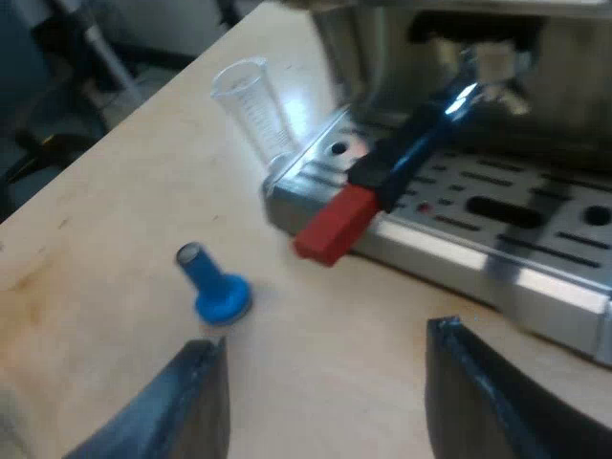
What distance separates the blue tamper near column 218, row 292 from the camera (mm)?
~486 millimetres.

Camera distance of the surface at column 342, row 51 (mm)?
~502 millimetres.

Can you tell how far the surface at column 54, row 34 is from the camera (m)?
~2.592 metres.

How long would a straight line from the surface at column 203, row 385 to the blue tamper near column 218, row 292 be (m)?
~0.389 metres.

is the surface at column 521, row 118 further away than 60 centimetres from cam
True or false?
False.

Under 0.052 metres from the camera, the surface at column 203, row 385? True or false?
False.

